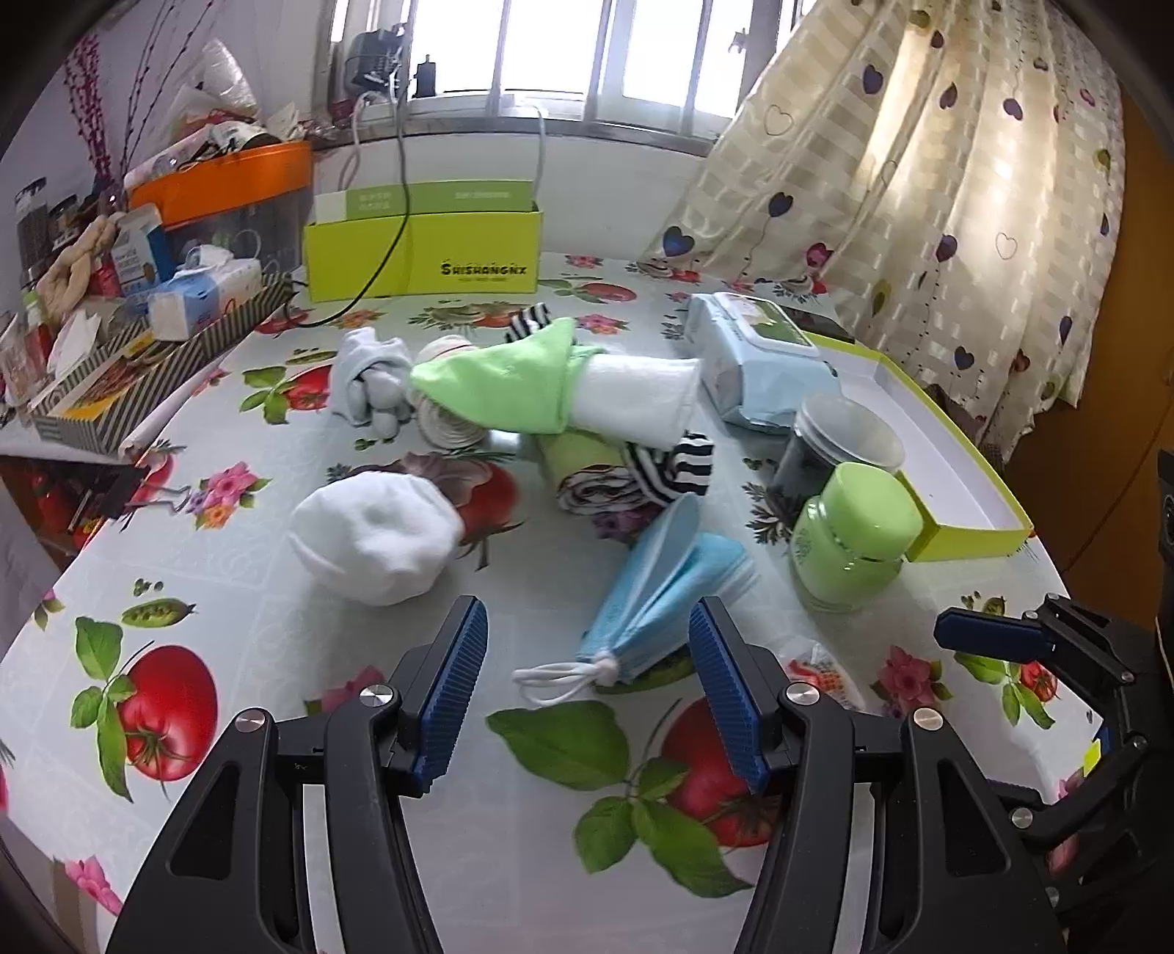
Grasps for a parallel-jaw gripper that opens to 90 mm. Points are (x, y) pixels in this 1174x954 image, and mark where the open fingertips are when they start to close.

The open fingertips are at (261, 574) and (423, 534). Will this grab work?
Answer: No

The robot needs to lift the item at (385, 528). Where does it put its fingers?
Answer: [[296, 607], [473, 511]]

